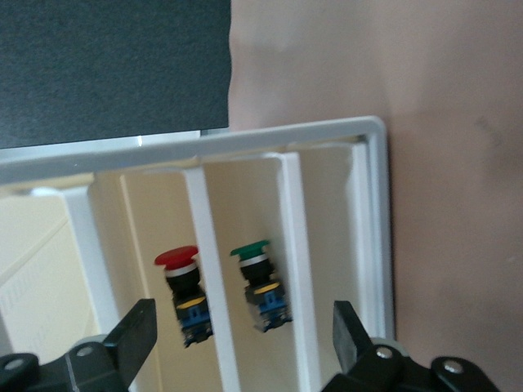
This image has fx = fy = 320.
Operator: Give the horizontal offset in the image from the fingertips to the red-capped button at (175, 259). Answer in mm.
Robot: 67 millimetres left.
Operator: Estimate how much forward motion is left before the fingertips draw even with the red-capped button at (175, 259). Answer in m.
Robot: 0.111 metres along the approach axis.
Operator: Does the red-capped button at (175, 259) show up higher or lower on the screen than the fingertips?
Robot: In the picture, the red-capped button at (175, 259) appears higher than the fingertips.
